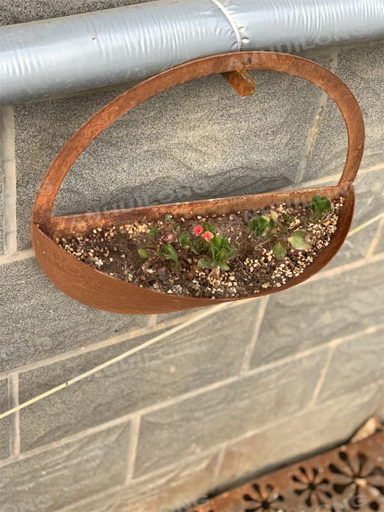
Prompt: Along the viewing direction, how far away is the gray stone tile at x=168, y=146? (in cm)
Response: 114.5 cm

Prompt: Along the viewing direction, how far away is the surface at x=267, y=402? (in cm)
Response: 166.9 cm

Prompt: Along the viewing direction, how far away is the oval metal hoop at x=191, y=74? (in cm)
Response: 101.3 cm

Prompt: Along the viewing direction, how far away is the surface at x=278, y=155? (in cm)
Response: 124.3 cm

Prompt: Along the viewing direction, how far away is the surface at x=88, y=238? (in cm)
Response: 113.2 cm

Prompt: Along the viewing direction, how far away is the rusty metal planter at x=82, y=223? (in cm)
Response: 112.0 cm

